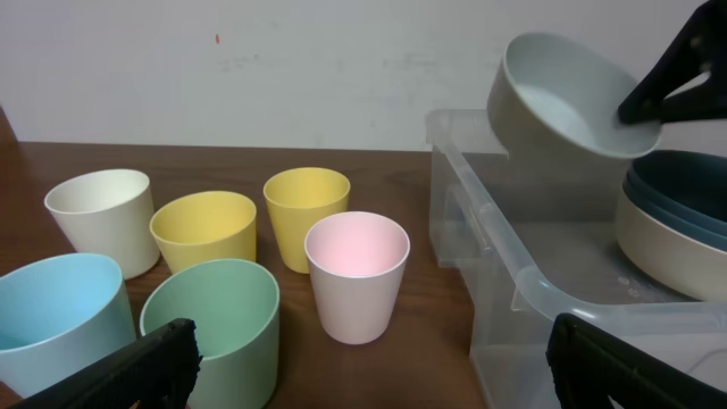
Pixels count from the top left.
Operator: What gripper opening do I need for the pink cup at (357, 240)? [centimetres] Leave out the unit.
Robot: 6.5
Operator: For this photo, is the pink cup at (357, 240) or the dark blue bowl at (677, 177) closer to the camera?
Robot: pink cup
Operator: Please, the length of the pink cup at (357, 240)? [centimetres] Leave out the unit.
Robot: 9.8
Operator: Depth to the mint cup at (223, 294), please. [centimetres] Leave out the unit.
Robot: 25.3
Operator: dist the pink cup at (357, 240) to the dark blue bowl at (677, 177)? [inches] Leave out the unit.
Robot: 13.1
